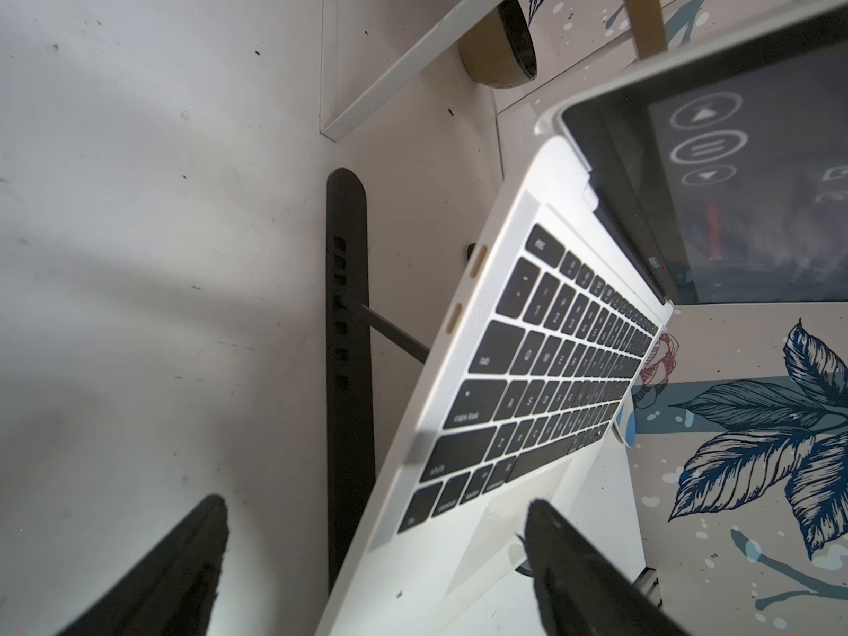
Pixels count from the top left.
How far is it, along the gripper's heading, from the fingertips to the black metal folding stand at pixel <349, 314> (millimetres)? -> 111 millimeters
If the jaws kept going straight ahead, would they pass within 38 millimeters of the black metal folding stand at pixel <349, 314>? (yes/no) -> yes
